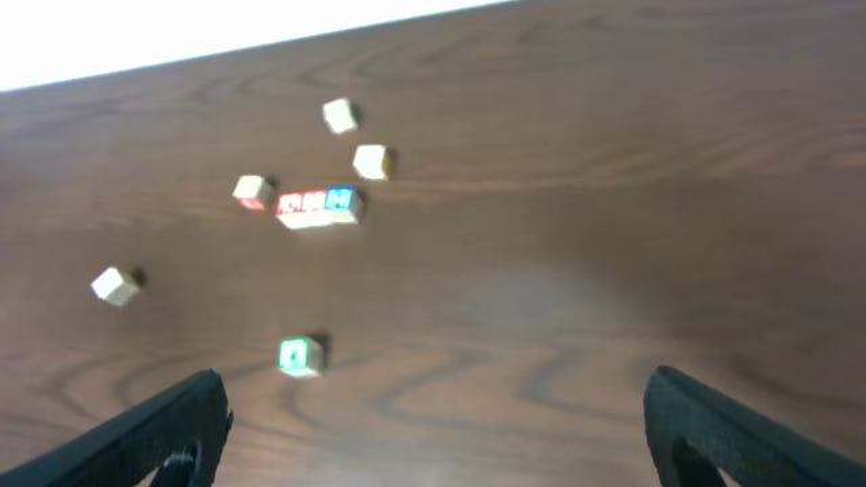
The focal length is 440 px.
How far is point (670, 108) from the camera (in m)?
0.493
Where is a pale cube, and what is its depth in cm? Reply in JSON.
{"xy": [115, 288], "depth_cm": 51.7}
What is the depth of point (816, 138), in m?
0.436
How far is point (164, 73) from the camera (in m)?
0.770
